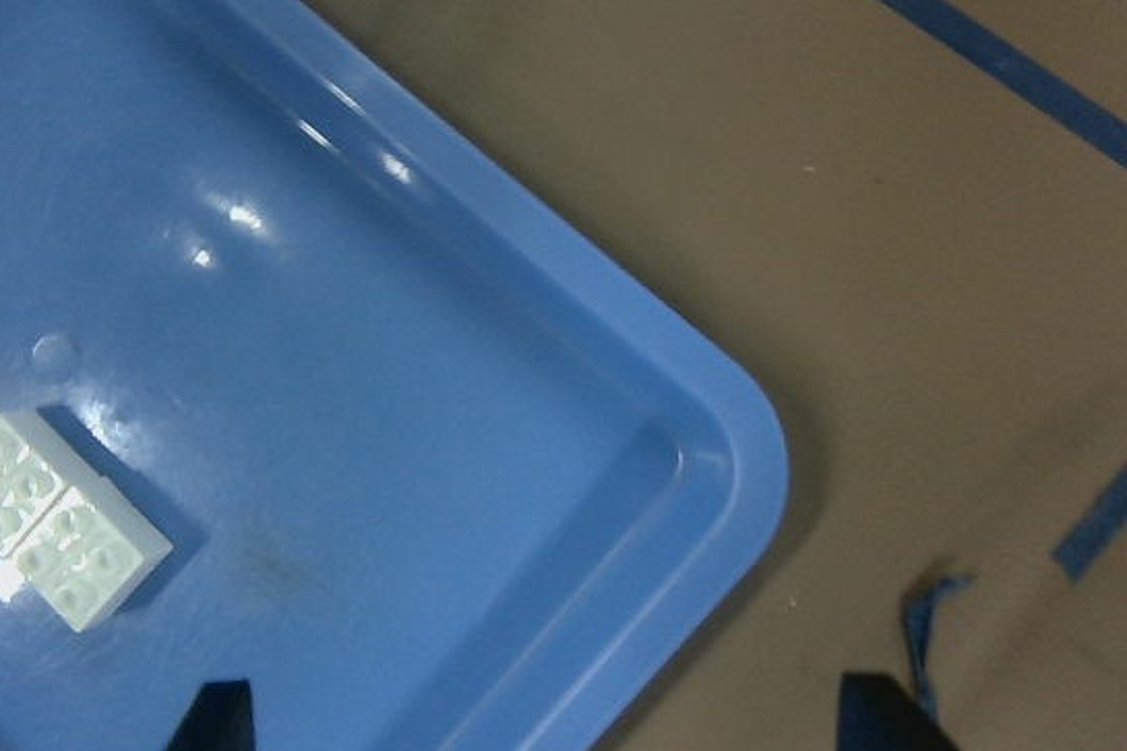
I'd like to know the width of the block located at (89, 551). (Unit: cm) 4.1 centimetres
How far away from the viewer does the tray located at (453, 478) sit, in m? 0.316 metres
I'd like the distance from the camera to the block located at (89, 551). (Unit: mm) 316 millimetres
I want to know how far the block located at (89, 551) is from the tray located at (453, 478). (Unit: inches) 4.8 inches
